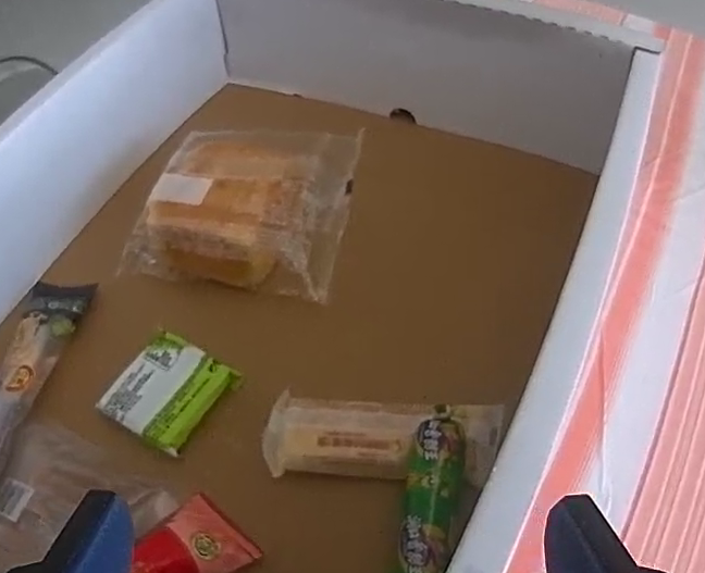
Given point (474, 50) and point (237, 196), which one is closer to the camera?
point (237, 196)

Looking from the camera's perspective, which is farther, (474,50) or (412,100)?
(412,100)

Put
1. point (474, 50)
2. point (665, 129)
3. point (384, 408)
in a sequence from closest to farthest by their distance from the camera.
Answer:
1. point (384, 408)
2. point (474, 50)
3. point (665, 129)

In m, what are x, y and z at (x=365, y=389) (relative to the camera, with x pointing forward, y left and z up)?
(0.304, -0.006, -0.047)

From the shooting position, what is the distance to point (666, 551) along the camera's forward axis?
9.54 inches

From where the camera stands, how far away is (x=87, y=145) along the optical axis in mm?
369

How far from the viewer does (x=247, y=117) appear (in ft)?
1.454

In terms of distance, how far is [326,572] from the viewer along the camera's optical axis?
0.252 meters

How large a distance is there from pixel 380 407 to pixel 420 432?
0.026 meters

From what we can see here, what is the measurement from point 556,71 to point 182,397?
0.264 meters

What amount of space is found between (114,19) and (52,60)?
232 mm

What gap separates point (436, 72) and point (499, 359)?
7.27 inches

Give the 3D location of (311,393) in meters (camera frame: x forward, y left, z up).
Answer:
(0.306, 0.019, -0.049)

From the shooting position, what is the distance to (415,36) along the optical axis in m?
0.380

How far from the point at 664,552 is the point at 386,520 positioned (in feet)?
0.392

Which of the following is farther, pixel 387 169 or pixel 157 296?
pixel 387 169

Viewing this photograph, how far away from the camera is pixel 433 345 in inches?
12.54

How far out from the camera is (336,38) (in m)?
0.406

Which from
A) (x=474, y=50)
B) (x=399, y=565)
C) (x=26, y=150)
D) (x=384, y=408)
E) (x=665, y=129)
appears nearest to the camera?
(x=399, y=565)

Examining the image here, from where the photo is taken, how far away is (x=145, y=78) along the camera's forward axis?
1.296 ft

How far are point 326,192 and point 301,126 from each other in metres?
0.114

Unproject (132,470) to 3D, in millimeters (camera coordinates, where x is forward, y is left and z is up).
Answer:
(284, 100, -83)

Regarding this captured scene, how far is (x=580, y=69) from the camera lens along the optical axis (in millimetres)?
342
